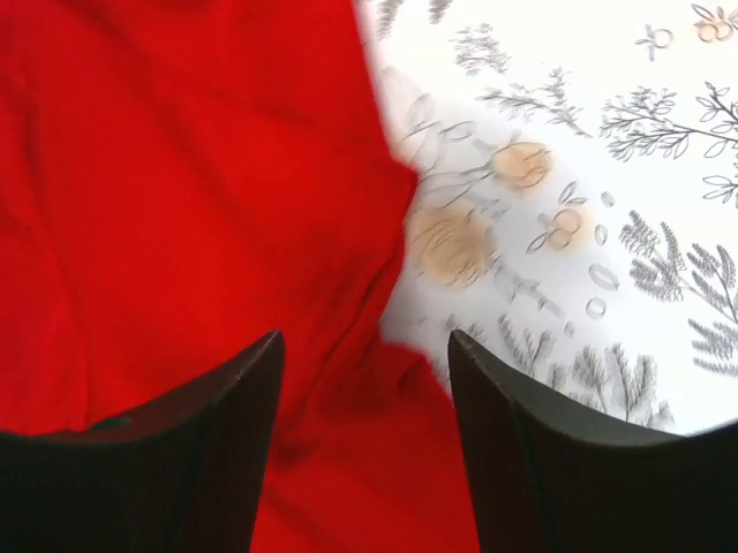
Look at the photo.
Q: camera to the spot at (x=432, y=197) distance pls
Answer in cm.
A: 17.1 cm
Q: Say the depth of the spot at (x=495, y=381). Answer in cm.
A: 9.7 cm
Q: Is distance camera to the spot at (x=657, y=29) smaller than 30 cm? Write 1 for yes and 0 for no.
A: 1
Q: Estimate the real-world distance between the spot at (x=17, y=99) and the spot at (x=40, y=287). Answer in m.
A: 0.087 m
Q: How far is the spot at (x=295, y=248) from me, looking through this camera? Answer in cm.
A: 17.9 cm
